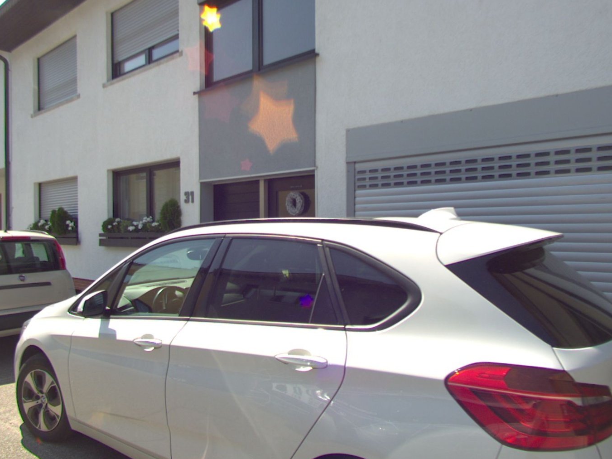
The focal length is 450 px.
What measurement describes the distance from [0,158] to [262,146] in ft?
31.3

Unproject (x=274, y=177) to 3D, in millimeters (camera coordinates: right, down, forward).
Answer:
(-425, -668, 5953)

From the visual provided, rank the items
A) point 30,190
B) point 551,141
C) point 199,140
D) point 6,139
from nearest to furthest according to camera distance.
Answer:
point 551,141
point 199,140
point 30,190
point 6,139

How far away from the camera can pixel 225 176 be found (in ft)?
20.2

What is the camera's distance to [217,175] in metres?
6.24

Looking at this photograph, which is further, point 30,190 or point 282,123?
point 30,190

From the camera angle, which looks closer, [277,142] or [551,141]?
[551,141]

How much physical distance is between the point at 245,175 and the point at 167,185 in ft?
8.19

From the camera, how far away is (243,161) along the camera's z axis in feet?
19.4

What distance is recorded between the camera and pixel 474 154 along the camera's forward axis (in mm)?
4226

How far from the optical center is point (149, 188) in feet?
26.6

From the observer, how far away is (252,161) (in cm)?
582

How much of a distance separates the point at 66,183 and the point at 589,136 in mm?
9210

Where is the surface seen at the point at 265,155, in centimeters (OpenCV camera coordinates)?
(-53, -92, 570)

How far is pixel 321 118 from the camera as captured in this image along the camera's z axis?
5.21 meters

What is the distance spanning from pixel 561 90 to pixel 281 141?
115 inches

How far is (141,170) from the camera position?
7.75m

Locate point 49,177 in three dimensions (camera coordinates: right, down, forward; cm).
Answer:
(-562, -110, 950)

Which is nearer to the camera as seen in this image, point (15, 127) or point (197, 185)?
point (197, 185)

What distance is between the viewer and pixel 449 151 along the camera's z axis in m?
4.33

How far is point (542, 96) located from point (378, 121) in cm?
147

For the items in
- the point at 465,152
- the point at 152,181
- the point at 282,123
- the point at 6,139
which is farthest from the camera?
the point at 6,139

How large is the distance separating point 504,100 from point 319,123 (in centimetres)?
194
